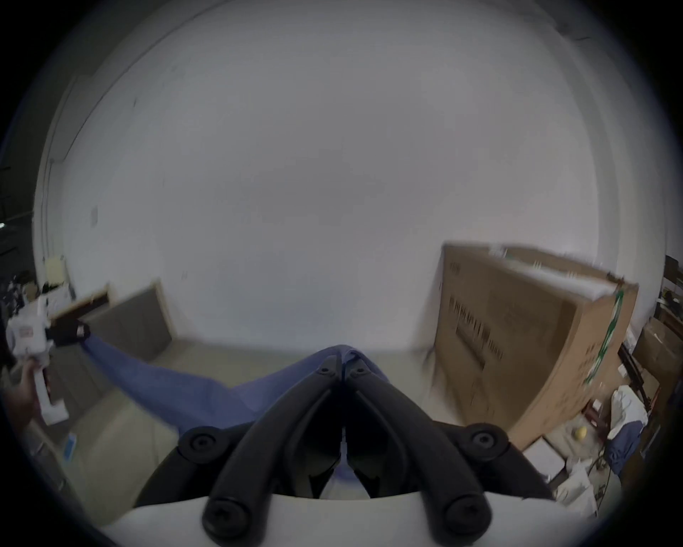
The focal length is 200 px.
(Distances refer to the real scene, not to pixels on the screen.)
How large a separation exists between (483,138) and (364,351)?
3.607 ft

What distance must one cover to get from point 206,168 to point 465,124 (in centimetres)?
115.8

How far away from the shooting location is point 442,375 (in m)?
0.659

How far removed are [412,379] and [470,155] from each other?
92.4cm

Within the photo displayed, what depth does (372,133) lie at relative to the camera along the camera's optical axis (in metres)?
0.649

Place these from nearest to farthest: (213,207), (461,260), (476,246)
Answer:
(461,260)
(476,246)
(213,207)

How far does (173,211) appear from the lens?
780mm

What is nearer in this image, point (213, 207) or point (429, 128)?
point (429, 128)

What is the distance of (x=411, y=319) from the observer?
32.97 inches

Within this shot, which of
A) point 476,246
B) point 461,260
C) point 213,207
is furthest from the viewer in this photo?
point 213,207

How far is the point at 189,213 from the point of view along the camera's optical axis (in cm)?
78.0

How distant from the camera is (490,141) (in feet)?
1.960

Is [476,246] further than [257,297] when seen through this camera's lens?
No

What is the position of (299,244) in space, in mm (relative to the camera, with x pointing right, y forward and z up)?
(-166, 786, 115)

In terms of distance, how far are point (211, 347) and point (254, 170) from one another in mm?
898

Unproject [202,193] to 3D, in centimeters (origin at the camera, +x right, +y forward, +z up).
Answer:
(-64.2, 75.0, 37.3)

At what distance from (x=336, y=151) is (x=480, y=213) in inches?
24.98

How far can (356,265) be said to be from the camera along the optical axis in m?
0.792

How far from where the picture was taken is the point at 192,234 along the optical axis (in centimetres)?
80.7

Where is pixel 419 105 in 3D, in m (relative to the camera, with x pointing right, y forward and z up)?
(0.320, 0.595, 0.686)

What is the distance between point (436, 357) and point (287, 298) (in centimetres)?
69.8

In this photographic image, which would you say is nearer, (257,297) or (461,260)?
(461,260)

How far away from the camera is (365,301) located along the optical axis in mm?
829
